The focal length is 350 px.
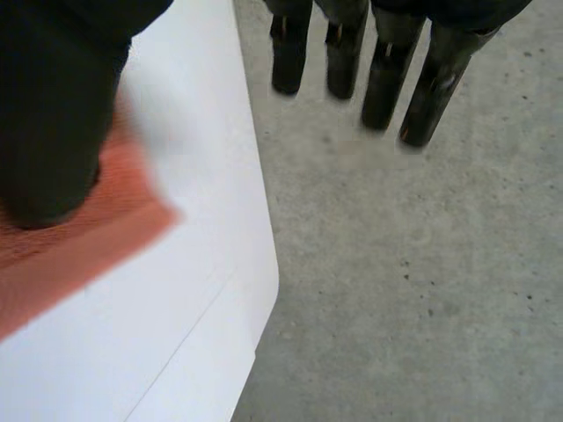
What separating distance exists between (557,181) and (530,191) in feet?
0.107

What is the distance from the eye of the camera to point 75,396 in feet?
0.567

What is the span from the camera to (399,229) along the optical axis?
1.746 feet

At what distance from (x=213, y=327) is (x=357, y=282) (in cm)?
31.3

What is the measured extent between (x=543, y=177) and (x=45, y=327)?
1.868ft

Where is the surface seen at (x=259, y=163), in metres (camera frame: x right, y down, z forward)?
(-0.030, -0.070, 0.540)

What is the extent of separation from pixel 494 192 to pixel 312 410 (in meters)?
0.520

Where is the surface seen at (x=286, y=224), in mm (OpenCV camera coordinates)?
(13, 27, 572)

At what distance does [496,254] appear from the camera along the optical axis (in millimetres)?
511

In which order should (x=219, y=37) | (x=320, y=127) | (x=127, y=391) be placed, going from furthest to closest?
(x=320, y=127)
(x=219, y=37)
(x=127, y=391)

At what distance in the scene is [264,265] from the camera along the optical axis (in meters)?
0.515

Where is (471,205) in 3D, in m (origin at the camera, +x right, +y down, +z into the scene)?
(0.280, -0.004, 0.499)

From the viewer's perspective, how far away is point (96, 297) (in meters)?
0.192

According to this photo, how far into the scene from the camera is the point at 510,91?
0.446 m

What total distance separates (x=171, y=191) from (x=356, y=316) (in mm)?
433

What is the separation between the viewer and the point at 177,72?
305mm

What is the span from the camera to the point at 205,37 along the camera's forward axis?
0.376m

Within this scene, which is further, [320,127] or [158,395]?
[320,127]

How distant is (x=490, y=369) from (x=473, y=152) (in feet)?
1.202

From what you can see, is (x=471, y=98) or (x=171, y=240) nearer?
(x=171, y=240)

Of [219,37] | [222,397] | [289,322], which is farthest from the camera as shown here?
[289,322]

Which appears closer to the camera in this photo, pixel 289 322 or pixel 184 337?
pixel 184 337

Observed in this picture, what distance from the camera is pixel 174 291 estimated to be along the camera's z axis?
0.881 ft
